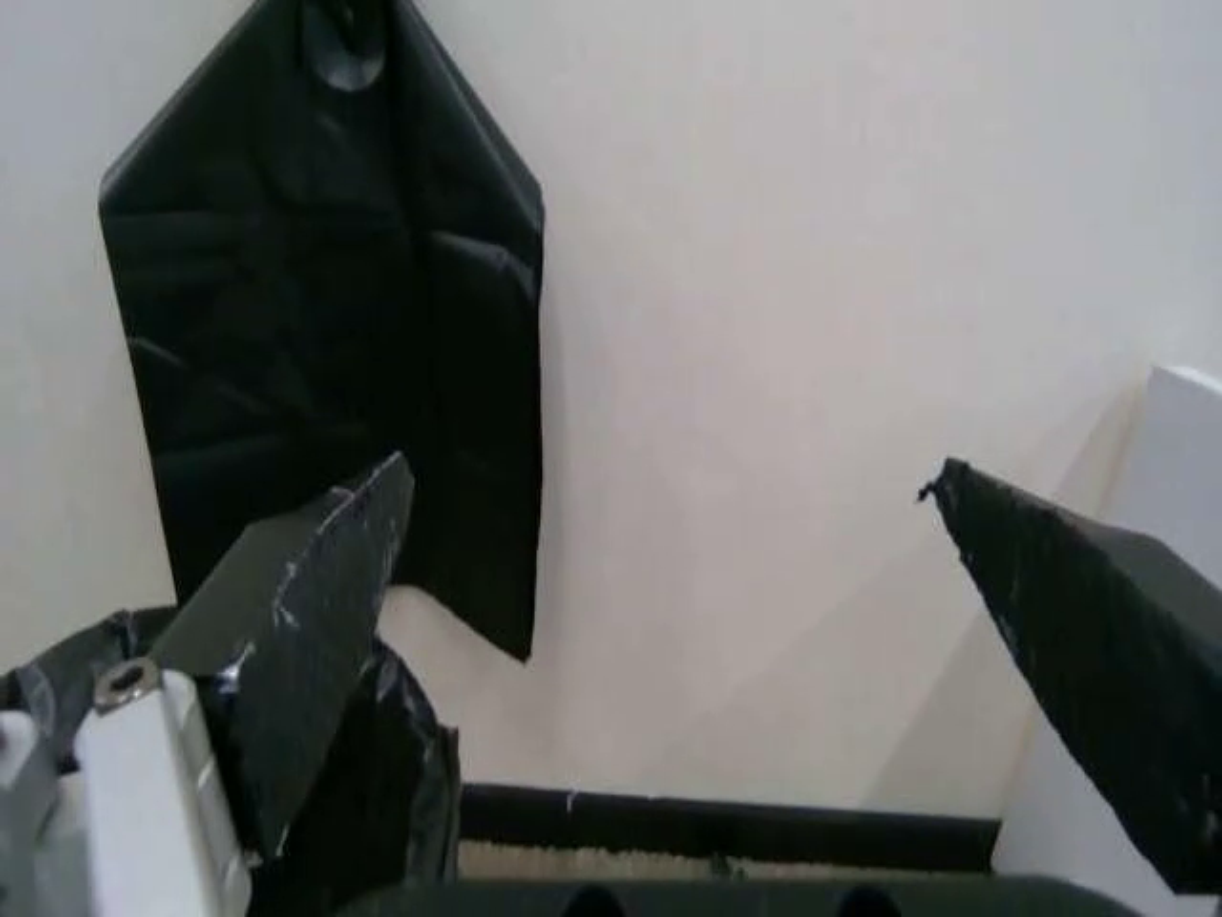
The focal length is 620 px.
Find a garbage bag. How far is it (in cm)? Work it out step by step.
Pixel: (325, 214)
Edges: (125, 326), (538, 330)
Apparent size = √((538 - 125)² + (330 - 326)²) = 413 px
Real size ≈ 26.7 cm
Distance from the camera = focal length × real size / apparent size = 620 × 26.7 / 413 = 40.1 cm
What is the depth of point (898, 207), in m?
0.436
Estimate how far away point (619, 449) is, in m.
0.490
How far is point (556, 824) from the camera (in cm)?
59.9
